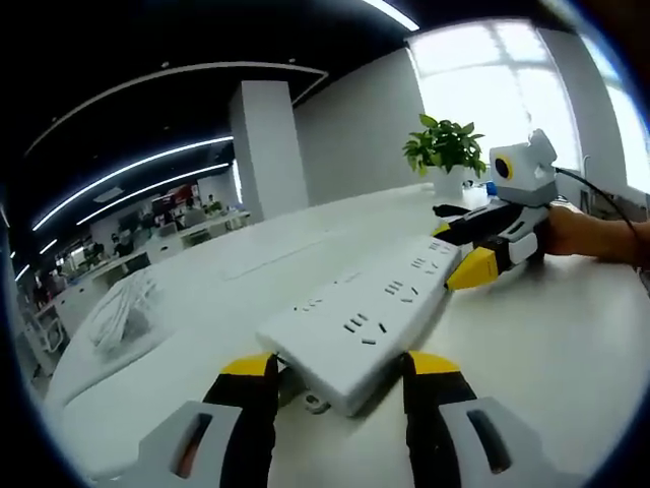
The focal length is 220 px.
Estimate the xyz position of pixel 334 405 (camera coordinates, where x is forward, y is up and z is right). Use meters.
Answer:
(0.089, -0.075, 0.000)

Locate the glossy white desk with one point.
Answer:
(548, 345)

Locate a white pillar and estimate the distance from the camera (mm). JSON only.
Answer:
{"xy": [265, 146], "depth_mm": 2320}

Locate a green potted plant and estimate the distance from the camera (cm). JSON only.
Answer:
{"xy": [444, 153], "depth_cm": 70.0}

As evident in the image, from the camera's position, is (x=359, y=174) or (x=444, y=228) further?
(x=359, y=174)

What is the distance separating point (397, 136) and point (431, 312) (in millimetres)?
2556

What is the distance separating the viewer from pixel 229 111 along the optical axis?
2.336 metres

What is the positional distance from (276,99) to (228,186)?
3206 mm

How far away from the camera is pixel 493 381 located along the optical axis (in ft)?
0.254

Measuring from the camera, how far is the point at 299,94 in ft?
8.953

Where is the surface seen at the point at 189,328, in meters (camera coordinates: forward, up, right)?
(0.185, -0.079, -0.157)

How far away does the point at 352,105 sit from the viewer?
7.813ft

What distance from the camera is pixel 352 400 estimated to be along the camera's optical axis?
81 millimetres

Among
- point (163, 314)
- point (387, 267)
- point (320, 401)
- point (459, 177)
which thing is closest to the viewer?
point (320, 401)

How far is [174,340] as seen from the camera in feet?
0.542

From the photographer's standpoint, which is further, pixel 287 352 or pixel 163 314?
pixel 163 314

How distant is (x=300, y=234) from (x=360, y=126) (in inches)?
102.15

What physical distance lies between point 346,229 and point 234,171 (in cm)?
548.4

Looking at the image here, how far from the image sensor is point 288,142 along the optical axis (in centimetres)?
250.6

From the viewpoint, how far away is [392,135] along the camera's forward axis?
7.218 feet

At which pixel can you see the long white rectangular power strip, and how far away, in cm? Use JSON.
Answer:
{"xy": [363, 323], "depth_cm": 11.7}
